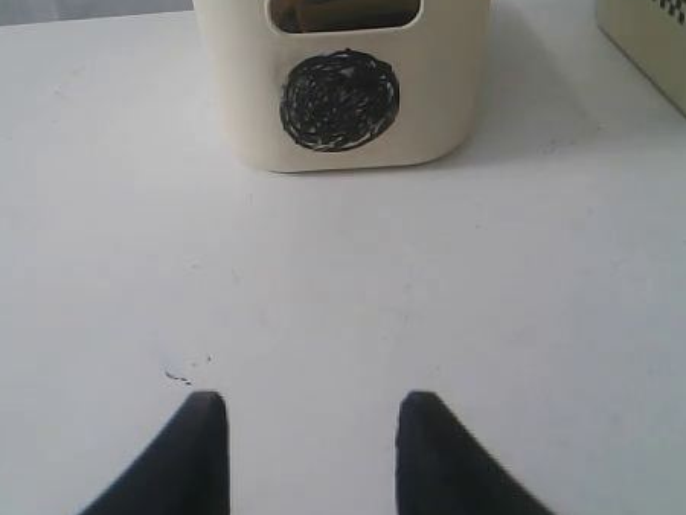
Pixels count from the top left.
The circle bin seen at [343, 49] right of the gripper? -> yes
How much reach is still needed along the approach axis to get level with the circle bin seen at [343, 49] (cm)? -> 26.7 centimetres
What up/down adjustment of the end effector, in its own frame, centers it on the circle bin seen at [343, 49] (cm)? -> up 3.4 centimetres
